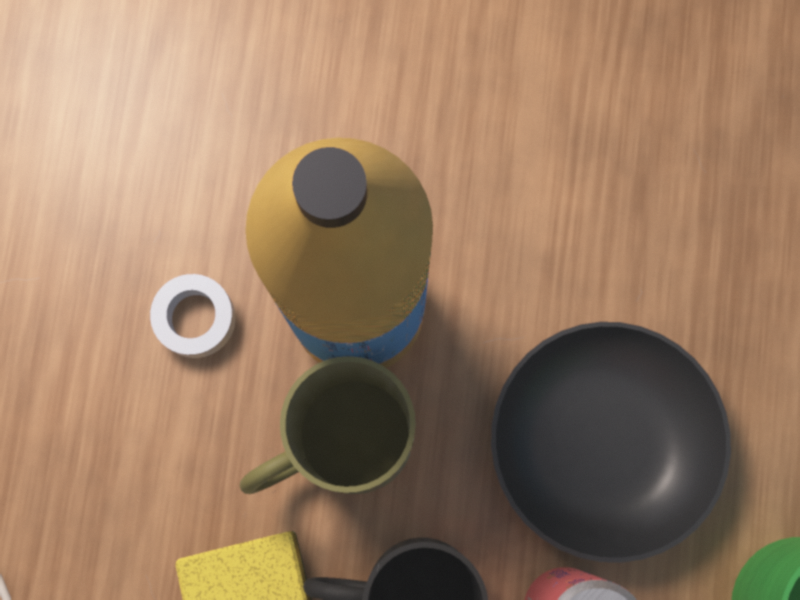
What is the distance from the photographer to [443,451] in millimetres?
765

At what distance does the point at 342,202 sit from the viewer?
473mm

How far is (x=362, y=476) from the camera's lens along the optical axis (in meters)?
0.758

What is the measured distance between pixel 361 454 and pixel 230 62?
0.928 feet

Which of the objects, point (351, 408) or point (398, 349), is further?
point (351, 408)

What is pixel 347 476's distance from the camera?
2.488 ft

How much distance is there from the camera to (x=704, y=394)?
2.444 ft

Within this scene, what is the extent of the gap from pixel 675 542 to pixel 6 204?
488 mm

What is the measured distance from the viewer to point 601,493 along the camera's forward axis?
0.756 m

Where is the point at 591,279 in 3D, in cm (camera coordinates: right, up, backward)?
(12.7, 1.4, -78.4)

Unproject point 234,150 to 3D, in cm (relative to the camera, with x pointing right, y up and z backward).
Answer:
(-11.2, 10.1, -80.0)

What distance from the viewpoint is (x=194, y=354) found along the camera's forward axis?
2.489 ft

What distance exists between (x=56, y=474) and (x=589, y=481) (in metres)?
0.344

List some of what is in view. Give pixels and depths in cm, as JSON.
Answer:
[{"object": "bottle", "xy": [344, 248], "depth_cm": 50.4}]

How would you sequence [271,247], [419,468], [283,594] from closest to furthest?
[271,247]
[283,594]
[419,468]

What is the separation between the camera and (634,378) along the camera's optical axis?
0.766 meters

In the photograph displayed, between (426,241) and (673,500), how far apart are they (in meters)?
0.300
